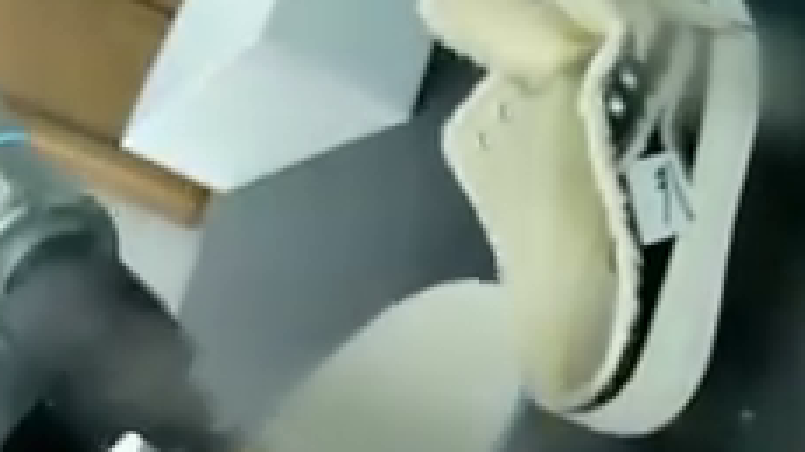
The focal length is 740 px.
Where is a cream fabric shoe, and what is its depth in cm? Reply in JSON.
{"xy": [610, 173], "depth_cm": 27.2}
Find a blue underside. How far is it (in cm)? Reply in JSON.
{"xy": [386, 408], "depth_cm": 30.3}
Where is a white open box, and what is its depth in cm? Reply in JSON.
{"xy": [295, 15], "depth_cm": 50.6}
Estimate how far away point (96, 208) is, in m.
0.352
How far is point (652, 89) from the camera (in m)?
0.294
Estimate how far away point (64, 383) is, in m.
0.280
